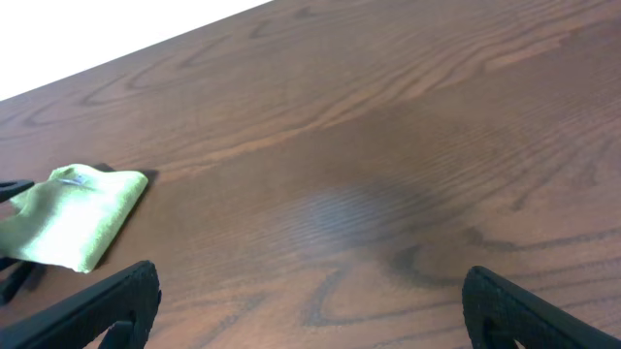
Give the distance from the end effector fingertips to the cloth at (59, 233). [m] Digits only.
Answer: 0.389
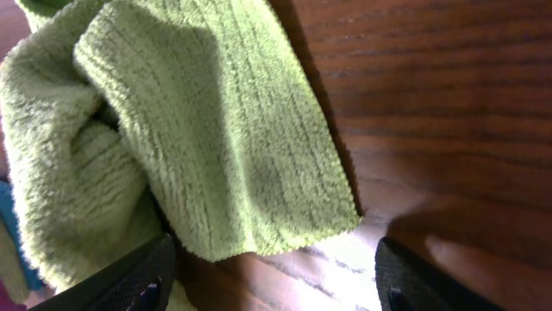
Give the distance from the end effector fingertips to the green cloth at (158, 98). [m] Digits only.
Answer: 0.081
